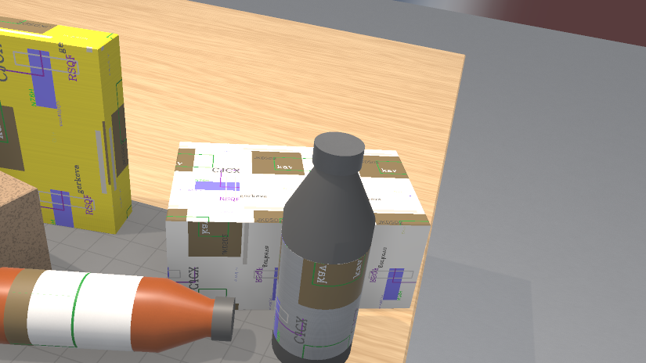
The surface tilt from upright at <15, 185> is 90°.
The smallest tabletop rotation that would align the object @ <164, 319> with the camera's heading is 85°.
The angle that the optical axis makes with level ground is 31°.
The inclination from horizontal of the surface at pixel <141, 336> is 79°.
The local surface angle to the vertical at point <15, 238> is 0°.
